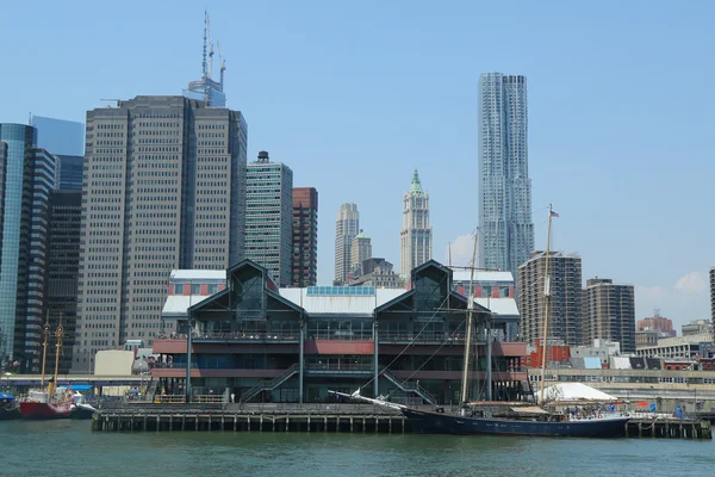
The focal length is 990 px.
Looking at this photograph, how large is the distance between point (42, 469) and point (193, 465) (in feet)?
36.7

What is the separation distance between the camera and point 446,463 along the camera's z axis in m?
78.4

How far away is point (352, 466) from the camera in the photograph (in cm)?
7531

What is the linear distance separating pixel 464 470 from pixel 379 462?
7447mm

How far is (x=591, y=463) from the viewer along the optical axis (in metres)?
79.9

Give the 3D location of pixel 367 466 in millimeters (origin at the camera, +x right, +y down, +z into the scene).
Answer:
(774, 17441, 75438)

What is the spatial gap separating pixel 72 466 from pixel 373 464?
905 inches

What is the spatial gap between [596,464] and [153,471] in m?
34.9

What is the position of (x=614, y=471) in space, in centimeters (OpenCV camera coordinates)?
(1950, 1769, 7494)

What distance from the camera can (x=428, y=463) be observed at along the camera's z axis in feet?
257

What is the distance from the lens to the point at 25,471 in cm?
7238

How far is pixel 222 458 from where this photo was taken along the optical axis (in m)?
79.4

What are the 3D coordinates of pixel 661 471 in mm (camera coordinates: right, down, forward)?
(23367, 17879, 75750)

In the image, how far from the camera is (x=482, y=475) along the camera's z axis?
7156 centimetres

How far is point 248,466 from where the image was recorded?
245 feet

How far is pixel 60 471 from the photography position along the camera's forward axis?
2844 inches
